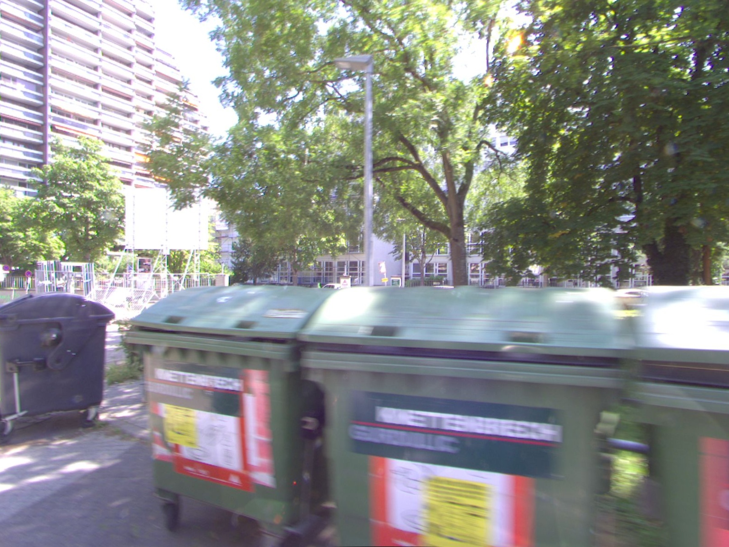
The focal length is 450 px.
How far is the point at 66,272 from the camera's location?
87.3ft

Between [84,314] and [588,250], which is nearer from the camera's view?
[84,314]

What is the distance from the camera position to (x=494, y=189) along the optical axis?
19197 millimetres

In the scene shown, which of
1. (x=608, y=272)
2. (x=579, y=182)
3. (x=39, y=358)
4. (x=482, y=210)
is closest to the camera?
(x=39, y=358)

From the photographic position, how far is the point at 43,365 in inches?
183

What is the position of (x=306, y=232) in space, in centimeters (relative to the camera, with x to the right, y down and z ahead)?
(-243, -167, 1929)

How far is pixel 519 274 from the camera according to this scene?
15.9 meters

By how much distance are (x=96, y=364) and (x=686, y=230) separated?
536 inches

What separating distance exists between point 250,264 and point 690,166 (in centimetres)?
4509

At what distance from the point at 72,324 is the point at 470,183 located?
35.3ft

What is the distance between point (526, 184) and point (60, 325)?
16474 millimetres

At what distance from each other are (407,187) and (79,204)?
85.7ft

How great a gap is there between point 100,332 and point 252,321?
11.4ft

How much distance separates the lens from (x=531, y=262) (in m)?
15.6

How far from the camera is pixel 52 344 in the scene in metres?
4.67

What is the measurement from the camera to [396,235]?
21228mm

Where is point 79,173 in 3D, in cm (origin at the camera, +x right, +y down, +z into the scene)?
(-1947, -656, 3173)

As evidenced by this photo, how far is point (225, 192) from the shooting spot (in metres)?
11.0

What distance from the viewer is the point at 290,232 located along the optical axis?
15178 mm

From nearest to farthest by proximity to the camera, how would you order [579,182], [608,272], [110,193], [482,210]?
[608,272]
[579,182]
[482,210]
[110,193]

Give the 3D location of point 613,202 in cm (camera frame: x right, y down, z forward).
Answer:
(908, -248, 1591)

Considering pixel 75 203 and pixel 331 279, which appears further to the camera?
pixel 331 279

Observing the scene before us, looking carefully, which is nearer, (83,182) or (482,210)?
(482,210)
